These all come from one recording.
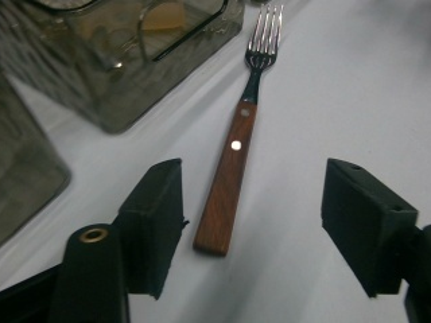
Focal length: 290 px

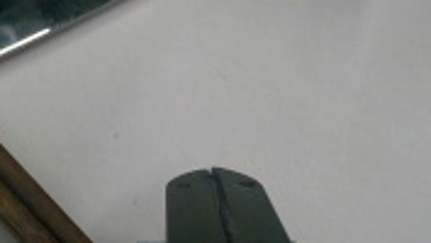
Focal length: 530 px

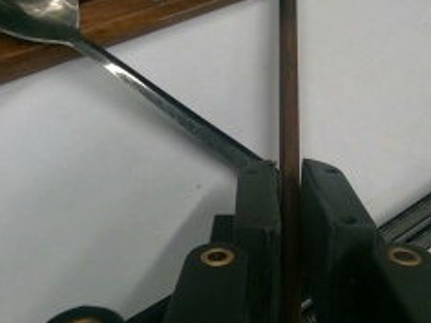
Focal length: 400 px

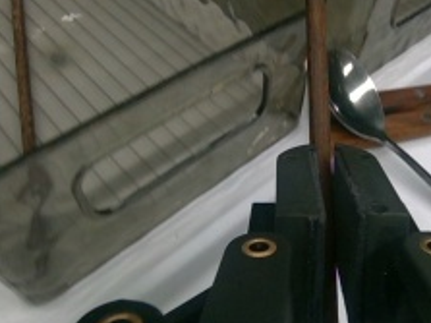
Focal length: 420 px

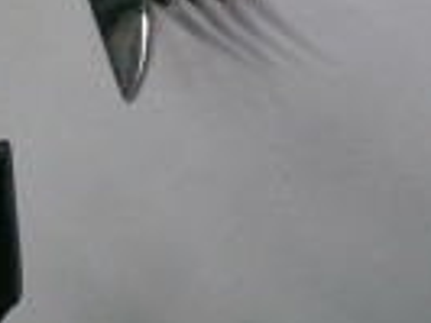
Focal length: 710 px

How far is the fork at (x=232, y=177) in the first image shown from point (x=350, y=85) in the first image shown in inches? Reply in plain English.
The fork at (x=232, y=177) in the first image shown and point (x=350, y=85) in the first image shown are 5.0 in apart.
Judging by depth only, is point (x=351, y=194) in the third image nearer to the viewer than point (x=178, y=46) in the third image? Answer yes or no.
Yes
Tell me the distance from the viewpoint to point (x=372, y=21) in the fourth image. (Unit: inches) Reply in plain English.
The range from the camera to point (x=372, y=21) in the fourth image is 8.0 in.
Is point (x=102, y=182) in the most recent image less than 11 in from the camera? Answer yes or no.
Yes
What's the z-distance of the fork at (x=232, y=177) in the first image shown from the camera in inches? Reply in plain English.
From the lens, the fork at (x=232, y=177) in the first image shown is about 6.1 in away.
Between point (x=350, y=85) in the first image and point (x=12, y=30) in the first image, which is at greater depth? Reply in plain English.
For point (x=350, y=85) in the first image versus point (x=12, y=30) in the first image, the deeper object is point (x=350, y=85) in the first image.
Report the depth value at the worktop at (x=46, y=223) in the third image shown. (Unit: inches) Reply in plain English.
The worktop at (x=46, y=223) in the third image shown appears at a camera distance of 4.4 in.
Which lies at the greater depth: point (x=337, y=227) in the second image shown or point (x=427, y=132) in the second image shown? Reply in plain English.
Of the two, point (x=337, y=227) in the second image shown and point (x=427, y=132) in the second image shown, the farther is point (x=427, y=132) in the second image shown.
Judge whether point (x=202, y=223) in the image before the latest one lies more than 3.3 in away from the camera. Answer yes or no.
Yes
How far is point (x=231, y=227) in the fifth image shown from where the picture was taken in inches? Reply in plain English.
Point (x=231, y=227) in the fifth image shown appears at a camera distance of 5.4 in.
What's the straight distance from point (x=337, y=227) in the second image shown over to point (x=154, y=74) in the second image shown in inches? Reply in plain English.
The straight-line distance between point (x=337, y=227) in the second image shown and point (x=154, y=74) in the second image shown is 2.8 in.
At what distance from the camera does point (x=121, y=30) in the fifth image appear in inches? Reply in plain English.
Point (x=121, y=30) in the fifth image sits 6.6 in from the camera.
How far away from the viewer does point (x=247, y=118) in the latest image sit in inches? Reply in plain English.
From where the picture was taken, point (x=247, y=118) in the latest image is about 6.0 in away.
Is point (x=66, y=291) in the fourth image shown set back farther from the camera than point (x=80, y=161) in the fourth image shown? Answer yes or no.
Yes
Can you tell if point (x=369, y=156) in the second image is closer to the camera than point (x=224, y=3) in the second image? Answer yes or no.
Yes
